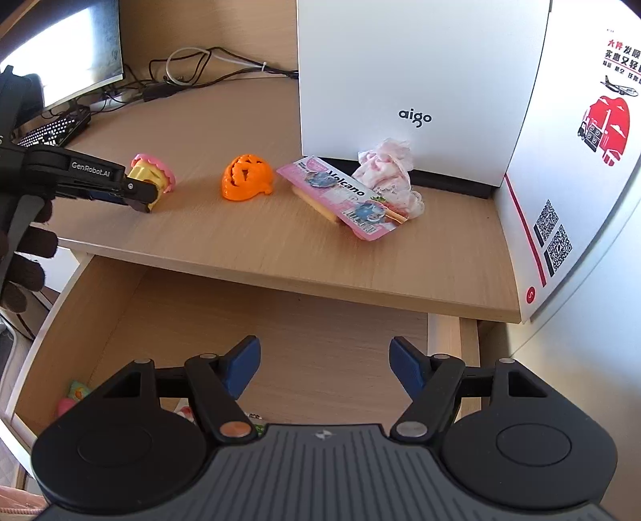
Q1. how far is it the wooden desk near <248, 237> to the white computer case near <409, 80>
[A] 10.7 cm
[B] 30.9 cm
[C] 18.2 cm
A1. [C]

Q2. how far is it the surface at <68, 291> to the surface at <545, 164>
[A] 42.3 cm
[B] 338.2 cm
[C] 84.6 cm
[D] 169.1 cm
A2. [A]

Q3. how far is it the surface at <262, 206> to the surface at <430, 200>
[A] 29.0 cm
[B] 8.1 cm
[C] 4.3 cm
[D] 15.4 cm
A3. [D]

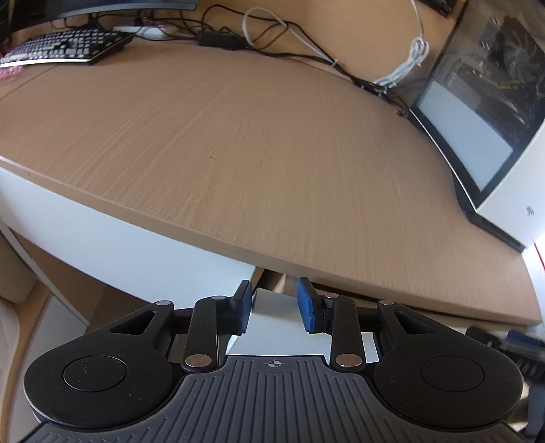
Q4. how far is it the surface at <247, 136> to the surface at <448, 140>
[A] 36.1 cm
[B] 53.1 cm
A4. [A]

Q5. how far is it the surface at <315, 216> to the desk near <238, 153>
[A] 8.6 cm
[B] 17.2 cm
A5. [A]

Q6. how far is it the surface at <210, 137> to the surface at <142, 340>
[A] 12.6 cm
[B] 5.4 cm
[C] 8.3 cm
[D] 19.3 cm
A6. [D]

